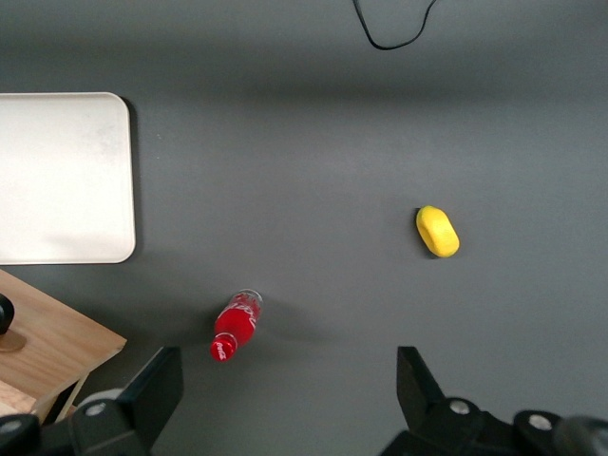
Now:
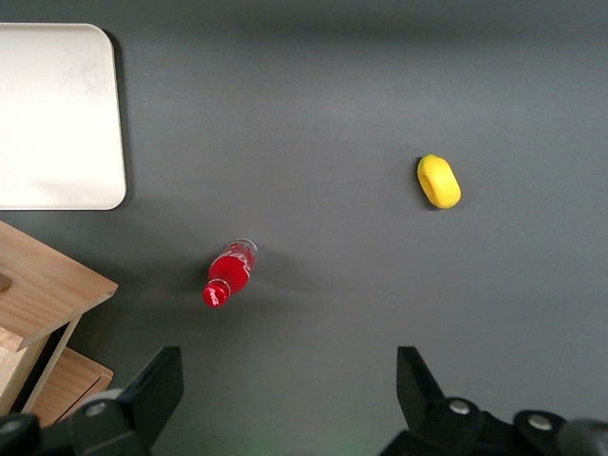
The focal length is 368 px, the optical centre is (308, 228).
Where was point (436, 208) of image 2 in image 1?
[436, 257]
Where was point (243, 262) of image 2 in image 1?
[249, 314]
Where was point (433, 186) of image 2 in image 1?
[432, 236]
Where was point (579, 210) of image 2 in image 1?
[575, 256]
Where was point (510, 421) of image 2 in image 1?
on the gripper
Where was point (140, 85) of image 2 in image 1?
[152, 145]
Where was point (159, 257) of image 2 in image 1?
[165, 309]
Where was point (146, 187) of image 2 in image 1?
[155, 240]
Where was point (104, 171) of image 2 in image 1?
[115, 226]
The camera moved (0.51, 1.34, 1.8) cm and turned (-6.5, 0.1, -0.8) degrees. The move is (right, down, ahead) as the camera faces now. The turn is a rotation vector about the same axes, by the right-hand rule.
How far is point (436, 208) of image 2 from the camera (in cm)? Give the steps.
Same point in image 1: (436, 257)
Lens distortion: small
Corrected for the turn = (436, 257) rotated by (6.5, -0.1, 0.8) degrees = (435, 217)
Shift in y = 217 - 208 = 9 px, too small to triangulate
Estimated depth ≈ 59.1 cm
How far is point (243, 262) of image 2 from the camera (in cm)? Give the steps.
Same point in image 1: (249, 314)
Lens distortion: small
Corrected for the turn = (249, 314) rotated by (6.5, -0.1, 0.8) degrees = (249, 270)
Shift in y = 270 - 262 = 8 px, too small to triangulate
Estimated depth ≈ 49.2 cm
